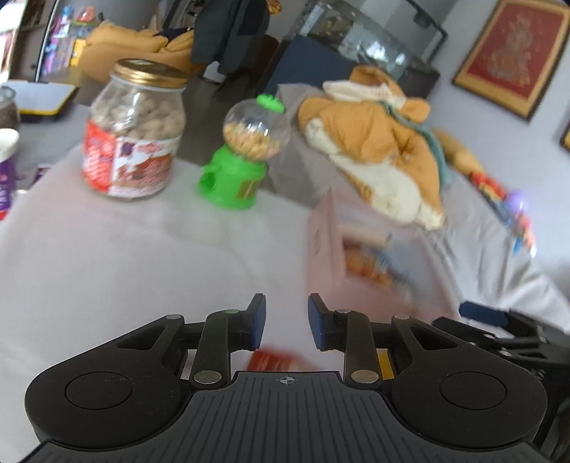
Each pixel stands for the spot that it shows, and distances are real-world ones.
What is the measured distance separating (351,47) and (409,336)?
173.2 centimetres

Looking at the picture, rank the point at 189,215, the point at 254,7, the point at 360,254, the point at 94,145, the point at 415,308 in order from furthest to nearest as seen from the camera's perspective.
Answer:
the point at 254,7
the point at 360,254
the point at 189,215
the point at 415,308
the point at 94,145

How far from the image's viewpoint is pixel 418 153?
3.132 ft

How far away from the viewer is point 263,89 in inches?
54.46

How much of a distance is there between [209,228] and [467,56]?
1966mm

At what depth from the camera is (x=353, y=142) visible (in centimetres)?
94.0

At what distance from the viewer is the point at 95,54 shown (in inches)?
33.68

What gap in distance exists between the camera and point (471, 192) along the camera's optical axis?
3.028ft

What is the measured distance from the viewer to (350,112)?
3.143 ft

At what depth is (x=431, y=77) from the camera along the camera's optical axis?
139.8 centimetres

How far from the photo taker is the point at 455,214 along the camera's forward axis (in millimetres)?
961

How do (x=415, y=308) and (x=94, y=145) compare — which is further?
(x=415, y=308)

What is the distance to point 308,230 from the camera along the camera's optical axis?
395 millimetres

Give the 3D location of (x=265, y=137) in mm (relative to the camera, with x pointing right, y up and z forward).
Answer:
(-24, 117, 305)

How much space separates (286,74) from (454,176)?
40.43 inches

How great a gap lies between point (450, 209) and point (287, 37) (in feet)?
4.357

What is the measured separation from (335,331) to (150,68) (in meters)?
0.288

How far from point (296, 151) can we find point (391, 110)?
0.465 meters

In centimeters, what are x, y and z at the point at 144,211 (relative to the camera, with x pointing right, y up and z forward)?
(-15.6, 2.6, 26.4)

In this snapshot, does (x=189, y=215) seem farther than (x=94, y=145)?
Yes

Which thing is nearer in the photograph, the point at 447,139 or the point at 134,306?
the point at 134,306

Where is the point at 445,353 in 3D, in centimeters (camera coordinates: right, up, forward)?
(4.8, -3.5, 6.3)

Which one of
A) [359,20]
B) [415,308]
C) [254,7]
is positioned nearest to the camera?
[415,308]
